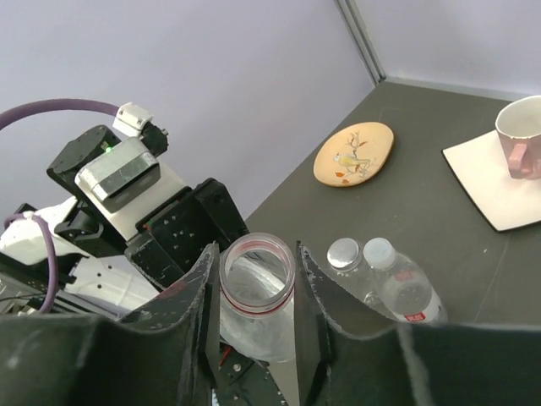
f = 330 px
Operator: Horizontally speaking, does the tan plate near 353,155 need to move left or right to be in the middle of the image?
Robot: left
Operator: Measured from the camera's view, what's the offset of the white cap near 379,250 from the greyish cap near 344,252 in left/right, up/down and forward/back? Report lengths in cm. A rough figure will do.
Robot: 1 right / 2 up / 14 back
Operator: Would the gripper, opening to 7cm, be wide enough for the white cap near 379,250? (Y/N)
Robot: Y.
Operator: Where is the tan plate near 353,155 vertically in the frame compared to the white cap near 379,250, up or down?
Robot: up
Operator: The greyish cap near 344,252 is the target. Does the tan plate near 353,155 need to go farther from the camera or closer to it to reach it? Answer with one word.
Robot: closer
